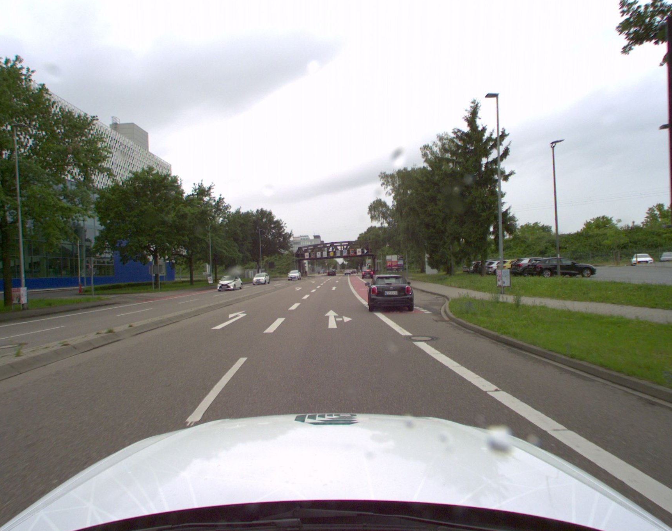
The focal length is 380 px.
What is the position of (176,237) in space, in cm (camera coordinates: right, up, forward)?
(-1713, 290, 3981)

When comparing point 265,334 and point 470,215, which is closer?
point 265,334

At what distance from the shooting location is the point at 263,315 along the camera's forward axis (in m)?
13.1

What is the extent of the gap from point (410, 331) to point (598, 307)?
711 cm

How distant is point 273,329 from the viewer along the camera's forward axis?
1010 cm

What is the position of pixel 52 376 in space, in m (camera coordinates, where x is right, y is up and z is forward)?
(-4.33, -1.67, 5.57)

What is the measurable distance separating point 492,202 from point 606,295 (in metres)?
13.7

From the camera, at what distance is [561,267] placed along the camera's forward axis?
23.7 m

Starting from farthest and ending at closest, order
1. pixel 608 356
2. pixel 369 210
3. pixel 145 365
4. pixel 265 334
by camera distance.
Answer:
pixel 369 210, pixel 265 334, pixel 145 365, pixel 608 356

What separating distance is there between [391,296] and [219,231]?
151ft

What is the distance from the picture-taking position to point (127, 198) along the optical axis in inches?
1609

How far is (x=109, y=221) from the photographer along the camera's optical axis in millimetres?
40195

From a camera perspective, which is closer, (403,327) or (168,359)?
(168,359)

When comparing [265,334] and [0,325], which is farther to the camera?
[0,325]

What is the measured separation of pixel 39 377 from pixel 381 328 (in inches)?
285

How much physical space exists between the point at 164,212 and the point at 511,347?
4250cm

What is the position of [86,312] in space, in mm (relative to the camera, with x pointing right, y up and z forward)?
(-12791, -2367, 18796)

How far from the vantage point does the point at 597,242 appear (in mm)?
62993

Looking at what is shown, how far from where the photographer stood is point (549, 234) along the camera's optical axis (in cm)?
7045

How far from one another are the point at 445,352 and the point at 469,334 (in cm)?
218

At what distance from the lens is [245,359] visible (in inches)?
252

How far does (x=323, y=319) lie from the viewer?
1198cm

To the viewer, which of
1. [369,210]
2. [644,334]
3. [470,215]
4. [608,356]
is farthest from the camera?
[369,210]
